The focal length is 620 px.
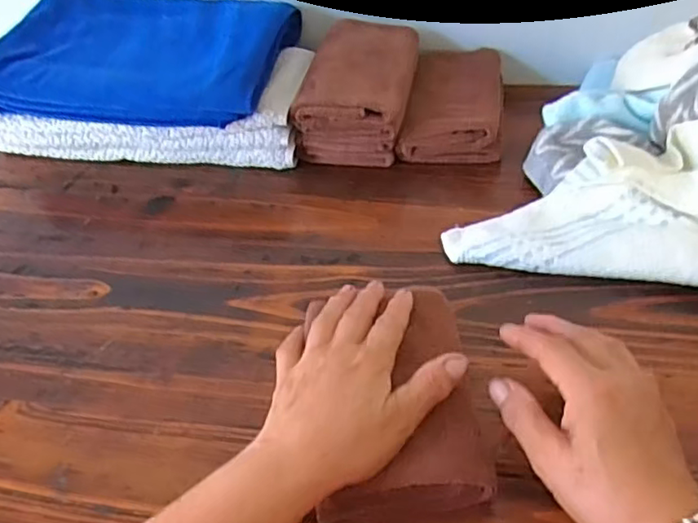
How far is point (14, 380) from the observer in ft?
1.540

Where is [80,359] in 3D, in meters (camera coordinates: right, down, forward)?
(-0.207, 0.076, 0.480)

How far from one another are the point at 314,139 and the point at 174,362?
0.839ft

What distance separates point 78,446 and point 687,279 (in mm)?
448

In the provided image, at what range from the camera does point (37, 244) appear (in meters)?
0.585

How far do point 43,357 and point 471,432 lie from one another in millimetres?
332

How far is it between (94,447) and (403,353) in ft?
0.718

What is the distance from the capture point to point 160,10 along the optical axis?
2.266 feet

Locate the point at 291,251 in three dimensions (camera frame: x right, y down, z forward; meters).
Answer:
(-0.050, -0.009, 0.545)

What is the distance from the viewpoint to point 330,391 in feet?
1.160

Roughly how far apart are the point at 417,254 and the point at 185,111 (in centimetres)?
25.1

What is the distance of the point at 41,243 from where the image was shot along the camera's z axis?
0.584 m

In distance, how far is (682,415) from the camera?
1.288 ft

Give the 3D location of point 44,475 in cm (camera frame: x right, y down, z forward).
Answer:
(-20.1, 14.1, 41.2)

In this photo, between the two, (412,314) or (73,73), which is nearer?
(412,314)

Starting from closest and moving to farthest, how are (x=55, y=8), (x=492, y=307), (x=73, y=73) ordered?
(x=492, y=307) < (x=73, y=73) < (x=55, y=8)

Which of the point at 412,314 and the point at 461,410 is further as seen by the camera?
the point at 412,314

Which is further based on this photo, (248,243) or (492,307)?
(248,243)

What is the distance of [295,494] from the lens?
32.0 centimetres

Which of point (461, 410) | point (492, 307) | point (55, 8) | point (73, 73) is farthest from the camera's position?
point (55, 8)

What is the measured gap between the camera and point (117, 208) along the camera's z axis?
60.9 cm

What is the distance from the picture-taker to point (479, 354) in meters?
0.439

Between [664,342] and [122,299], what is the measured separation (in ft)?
1.386
